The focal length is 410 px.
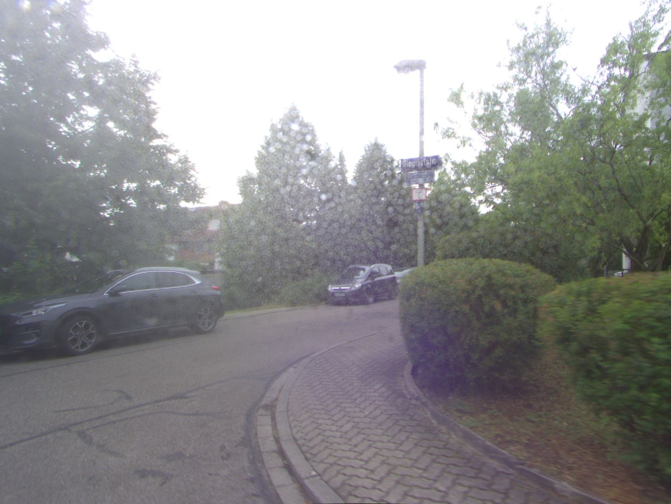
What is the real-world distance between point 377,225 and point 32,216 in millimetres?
20574

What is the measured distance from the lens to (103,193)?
38.4 feet

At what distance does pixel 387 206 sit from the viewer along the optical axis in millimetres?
28569

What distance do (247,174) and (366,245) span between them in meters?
7.63

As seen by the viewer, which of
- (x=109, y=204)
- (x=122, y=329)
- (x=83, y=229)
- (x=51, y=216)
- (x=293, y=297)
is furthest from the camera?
(x=293, y=297)

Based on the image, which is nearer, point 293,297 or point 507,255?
point 507,255

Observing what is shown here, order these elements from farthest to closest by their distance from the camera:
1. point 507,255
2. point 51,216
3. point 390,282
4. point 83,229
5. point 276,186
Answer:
point 276,186, point 390,282, point 83,229, point 51,216, point 507,255

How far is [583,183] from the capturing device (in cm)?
732

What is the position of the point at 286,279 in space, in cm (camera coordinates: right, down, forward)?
(-248, 136, 2139)

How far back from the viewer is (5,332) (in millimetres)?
6904

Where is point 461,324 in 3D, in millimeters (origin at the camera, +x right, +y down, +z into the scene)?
(1265, 692, 4049)

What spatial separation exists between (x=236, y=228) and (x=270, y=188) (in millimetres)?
3513

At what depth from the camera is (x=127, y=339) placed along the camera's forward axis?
891 centimetres

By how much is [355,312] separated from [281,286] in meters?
8.62

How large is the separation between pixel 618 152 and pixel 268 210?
1789 centimetres

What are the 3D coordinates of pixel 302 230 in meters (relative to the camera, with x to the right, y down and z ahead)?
(-1.66, -1.05, 21.13)

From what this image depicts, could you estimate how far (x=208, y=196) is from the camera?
15506 millimetres

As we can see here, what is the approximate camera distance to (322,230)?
70.0 feet

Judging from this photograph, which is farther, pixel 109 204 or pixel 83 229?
pixel 109 204

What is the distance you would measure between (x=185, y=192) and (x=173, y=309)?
6.68 metres

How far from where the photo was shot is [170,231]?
557 inches

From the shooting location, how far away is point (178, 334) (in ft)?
31.5

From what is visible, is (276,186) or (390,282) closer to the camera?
(390,282)
